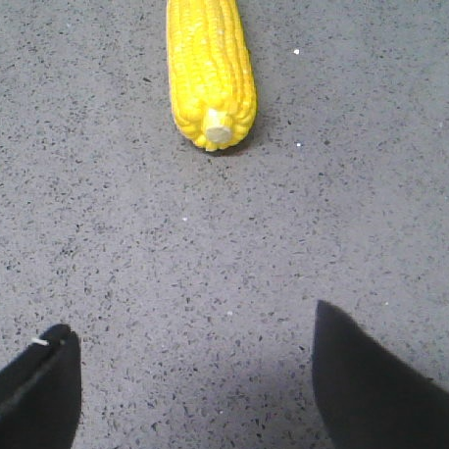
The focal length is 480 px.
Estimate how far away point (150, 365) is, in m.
0.235
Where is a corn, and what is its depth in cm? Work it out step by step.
Pixel: (211, 78)
Endpoints: (168, 77), (251, 70)
Span in pixels = √((251 − 168)² + (77 − 70)²) = 83 px
Physical span ≈ 4.8 cm
Distance = focal length × physical span / span in pixels = 480 × 4.8 / 83 = 27.8 cm
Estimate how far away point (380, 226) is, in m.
0.271
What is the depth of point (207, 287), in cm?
25.4
